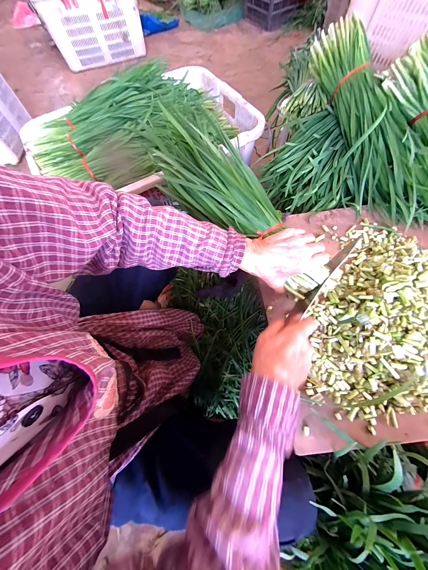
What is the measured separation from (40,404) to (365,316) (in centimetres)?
41.1

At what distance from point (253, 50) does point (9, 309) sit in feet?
8.100

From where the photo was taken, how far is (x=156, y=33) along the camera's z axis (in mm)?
1701

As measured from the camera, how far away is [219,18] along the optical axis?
5.873 ft

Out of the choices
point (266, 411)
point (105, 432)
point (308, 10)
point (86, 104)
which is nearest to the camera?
point (266, 411)

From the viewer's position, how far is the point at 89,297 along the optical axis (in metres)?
0.388

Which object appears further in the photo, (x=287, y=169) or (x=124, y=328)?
(x=287, y=169)

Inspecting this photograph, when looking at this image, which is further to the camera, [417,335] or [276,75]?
[276,75]

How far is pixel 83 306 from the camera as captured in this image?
37.8 cm

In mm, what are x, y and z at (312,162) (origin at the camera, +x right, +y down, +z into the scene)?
(227, -282, 457)

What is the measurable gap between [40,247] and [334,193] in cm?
56.1

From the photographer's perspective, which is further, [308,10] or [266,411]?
[308,10]

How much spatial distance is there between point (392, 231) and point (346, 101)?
12.45 inches

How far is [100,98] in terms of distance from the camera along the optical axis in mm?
590

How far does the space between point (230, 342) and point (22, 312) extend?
54.2 cm

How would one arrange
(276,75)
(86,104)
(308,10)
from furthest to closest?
(308,10) → (276,75) → (86,104)

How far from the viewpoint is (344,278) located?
0.372m

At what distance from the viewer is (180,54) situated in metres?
1.708

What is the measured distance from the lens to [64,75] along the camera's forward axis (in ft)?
4.857

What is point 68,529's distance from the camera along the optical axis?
171 mm

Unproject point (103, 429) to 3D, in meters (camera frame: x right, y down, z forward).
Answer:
(-0.133, 0.173, 0.239)

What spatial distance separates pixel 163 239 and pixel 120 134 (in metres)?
0.480

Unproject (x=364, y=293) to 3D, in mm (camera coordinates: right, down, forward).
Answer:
(254, 15, 335)
